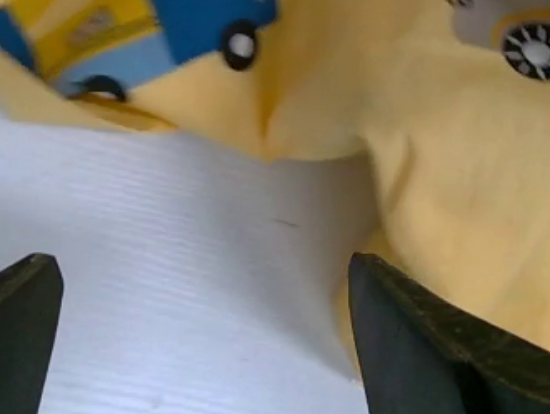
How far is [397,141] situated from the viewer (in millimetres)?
196

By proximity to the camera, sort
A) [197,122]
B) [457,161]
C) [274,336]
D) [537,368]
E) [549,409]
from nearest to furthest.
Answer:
[549,409] < [537,368] < [457,161] < [197,122] < [274,336]

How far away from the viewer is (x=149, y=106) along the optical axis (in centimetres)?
21.9

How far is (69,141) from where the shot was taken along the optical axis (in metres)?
0.225

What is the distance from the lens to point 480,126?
199 millimetres

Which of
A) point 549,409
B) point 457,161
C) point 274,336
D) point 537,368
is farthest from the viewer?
point 274,336

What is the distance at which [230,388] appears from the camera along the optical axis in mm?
269

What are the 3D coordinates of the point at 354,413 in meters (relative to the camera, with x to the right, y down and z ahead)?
(0.035, 0.092, 0.297)

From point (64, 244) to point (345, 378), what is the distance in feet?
0.450

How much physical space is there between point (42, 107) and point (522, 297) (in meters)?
0.222

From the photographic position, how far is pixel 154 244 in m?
0.244

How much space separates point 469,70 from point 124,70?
0.355ft

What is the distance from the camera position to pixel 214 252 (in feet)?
0.835

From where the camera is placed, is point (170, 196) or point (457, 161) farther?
point (170, 196)

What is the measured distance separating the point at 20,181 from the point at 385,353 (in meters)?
0.154

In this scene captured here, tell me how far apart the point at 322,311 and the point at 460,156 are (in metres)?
0.105

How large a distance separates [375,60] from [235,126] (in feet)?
0.194

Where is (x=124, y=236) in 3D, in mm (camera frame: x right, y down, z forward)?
(-56, 11, 239)

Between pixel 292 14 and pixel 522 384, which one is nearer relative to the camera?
pixel 522 384

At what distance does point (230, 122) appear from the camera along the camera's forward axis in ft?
0.766

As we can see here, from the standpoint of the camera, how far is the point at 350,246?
279 millimetres

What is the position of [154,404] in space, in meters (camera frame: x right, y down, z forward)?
(-0.048, 0.078, 0.256)

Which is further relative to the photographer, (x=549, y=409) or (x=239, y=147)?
(x=239, y=147)
